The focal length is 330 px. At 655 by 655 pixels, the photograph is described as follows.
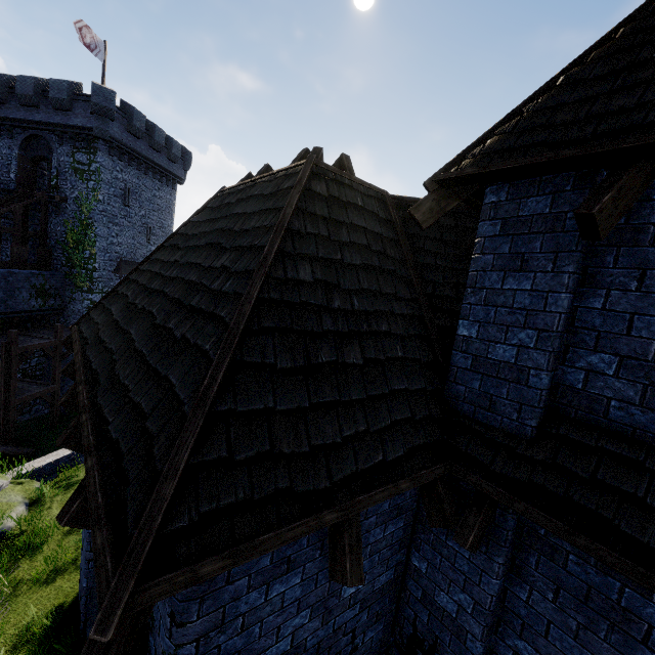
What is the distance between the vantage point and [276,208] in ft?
12.4

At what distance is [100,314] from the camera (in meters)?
6.07

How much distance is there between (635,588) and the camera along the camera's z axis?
2695 millimetres

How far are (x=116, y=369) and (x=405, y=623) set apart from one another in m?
4.70

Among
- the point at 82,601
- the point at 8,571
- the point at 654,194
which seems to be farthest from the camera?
the point at 8,571

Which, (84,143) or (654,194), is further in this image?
(84,143)

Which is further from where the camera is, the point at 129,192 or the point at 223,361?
the point at 129,192

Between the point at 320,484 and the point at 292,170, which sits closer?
the point at 320,484

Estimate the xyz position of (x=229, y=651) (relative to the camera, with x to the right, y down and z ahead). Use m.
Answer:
(-0.83, 2.75, 2.78)

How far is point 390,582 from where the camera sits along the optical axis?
13.9 feet

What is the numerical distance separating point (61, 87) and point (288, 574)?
31.9 metres

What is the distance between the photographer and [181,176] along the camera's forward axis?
107 feet

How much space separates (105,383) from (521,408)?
4.34 meters

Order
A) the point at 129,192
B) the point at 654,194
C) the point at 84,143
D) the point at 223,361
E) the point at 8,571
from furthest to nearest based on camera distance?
1. the point at 129,192
2. the point at 84,143
3. the point at 8,571
4. the point at 654,194
5. the point at 223,361

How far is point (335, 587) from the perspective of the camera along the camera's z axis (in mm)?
3533

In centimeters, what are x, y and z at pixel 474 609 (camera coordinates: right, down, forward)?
(157, 300, 349)

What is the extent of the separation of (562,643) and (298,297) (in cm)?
406

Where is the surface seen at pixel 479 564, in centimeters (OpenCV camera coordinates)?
(161, 251, 347)

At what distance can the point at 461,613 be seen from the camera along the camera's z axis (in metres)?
3.60

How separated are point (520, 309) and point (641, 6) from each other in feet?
10.7

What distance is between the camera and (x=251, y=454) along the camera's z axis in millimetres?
2227

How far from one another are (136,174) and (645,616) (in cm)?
3415

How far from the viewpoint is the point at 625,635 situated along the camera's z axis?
2727mm
